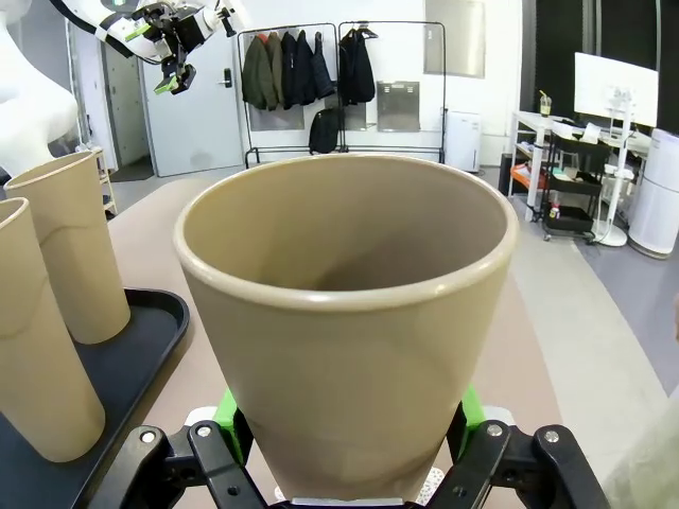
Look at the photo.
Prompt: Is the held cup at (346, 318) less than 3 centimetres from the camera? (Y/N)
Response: N.

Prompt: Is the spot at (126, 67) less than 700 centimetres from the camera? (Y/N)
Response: Y.

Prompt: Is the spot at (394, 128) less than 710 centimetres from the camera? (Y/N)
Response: Y.

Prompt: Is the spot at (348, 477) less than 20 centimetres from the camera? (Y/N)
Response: Y.

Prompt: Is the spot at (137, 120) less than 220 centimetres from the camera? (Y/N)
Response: N.

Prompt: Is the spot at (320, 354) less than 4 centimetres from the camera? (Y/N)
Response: N.

